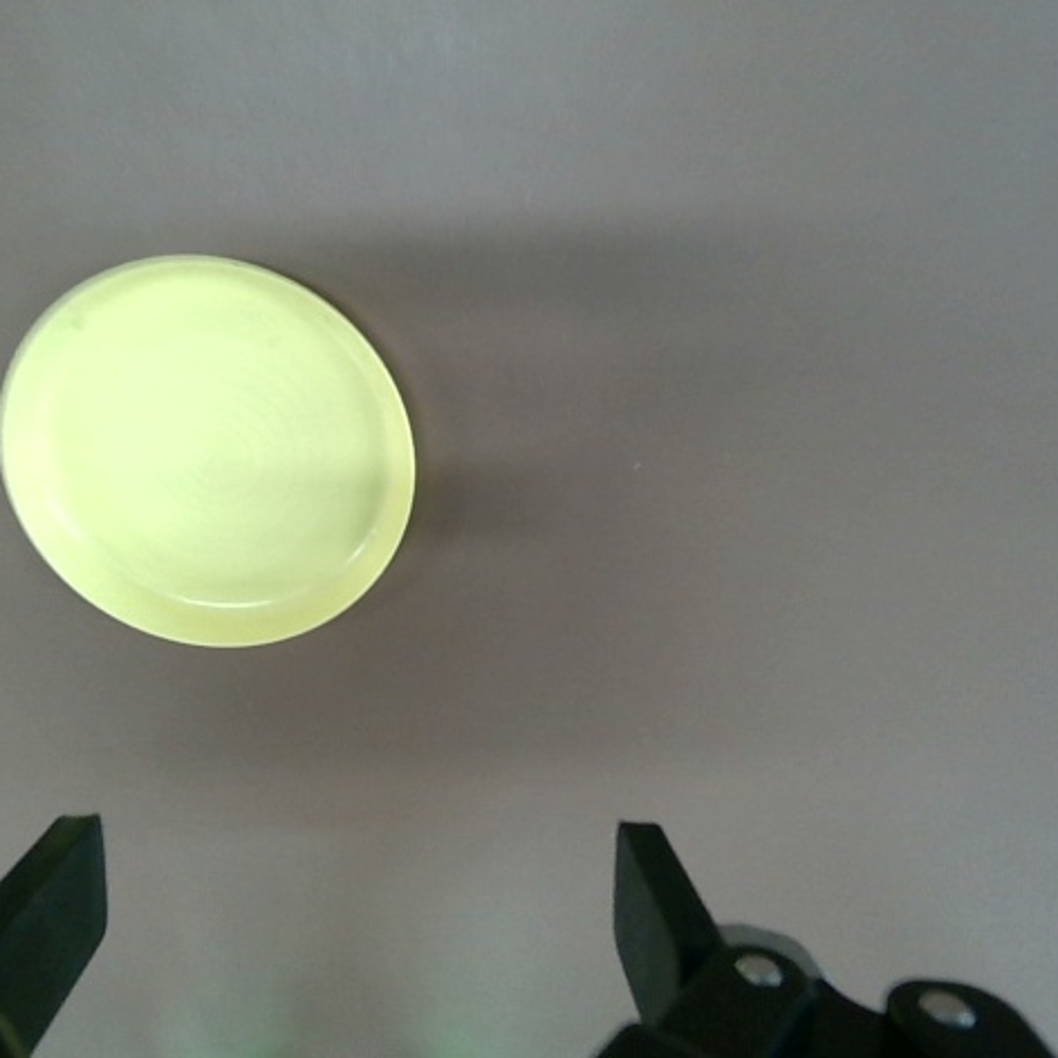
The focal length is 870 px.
Input: What's the actual width across the yellow plate at pixel column 207, row 442? (in cm) Round it. Just the number.
Output: 19
Input: Along the viewing direction, how far away is the yellow plate at pixel column 207, row 442? (in cm) Round it. Just the number.
Output: 40
